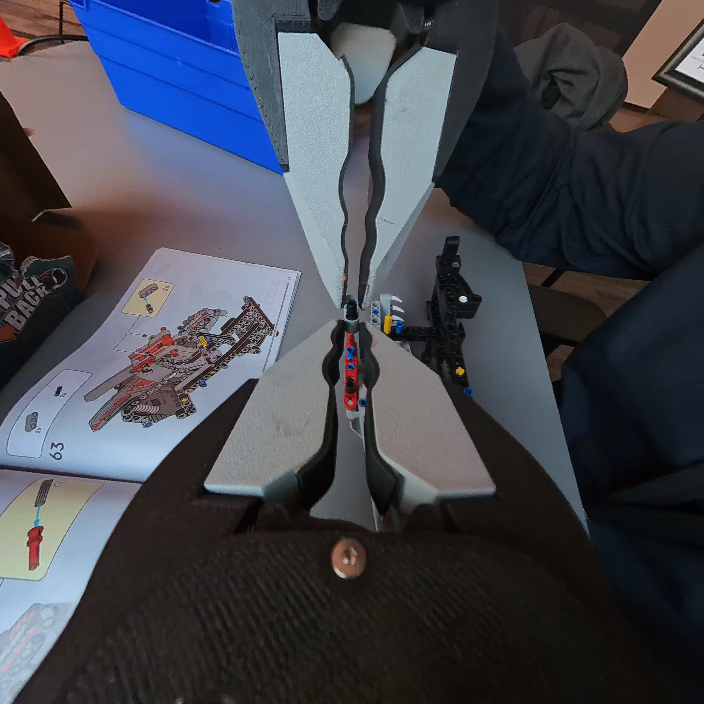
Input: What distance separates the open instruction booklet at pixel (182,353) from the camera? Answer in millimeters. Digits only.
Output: 210
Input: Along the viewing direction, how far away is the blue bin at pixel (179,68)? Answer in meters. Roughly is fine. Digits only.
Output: 0.32
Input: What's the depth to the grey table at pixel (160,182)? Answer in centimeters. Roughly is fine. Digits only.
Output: 32
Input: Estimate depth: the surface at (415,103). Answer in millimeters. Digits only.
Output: 112
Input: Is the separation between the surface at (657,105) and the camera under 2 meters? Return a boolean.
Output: false
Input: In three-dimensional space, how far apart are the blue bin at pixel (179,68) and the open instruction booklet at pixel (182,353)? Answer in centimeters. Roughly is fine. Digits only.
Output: 34
